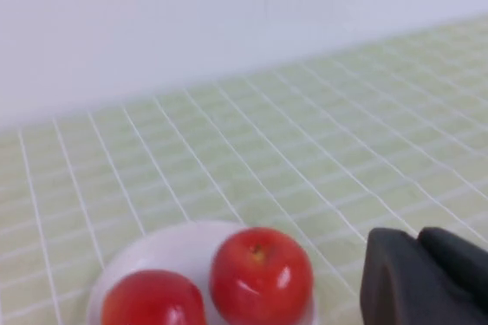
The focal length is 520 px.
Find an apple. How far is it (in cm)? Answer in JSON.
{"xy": [261, 271], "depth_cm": 38.3}
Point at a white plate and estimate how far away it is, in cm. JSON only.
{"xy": [182, 248], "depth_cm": 50.2}
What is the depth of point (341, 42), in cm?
86.1
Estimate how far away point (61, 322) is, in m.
0.449
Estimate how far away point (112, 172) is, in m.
0.621
